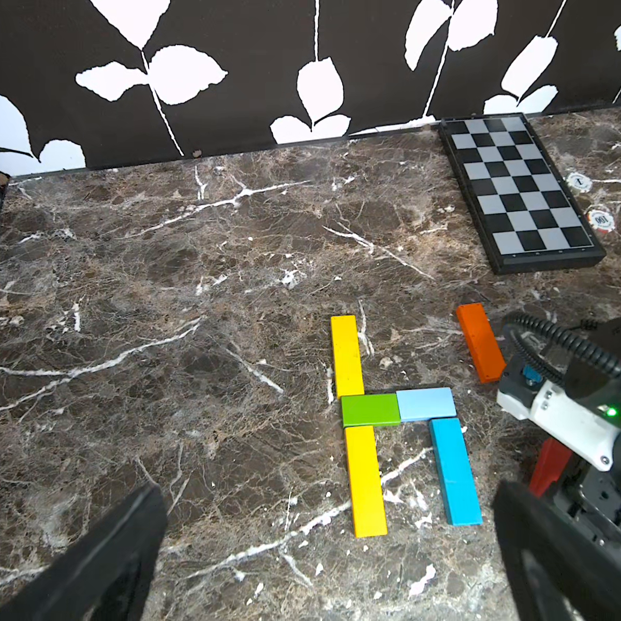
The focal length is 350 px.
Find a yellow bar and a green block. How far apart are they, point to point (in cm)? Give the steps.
Yellow bar: at (361, 447), depth ≈ 35.1 cm
Green block: at (365, 408), depth ≈ 36.9 cm
Offset in the image plane ≈ 3.2 cm
Depth offset = 36.9 − 35.1 = 1.8 cm
Straight-line distance = √(offset in the image plane² + depth offset²) = √(3.2² + 1.8²) = 3.7 cm
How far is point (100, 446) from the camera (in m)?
0.36
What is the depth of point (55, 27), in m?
0.43
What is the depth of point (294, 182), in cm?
54.4
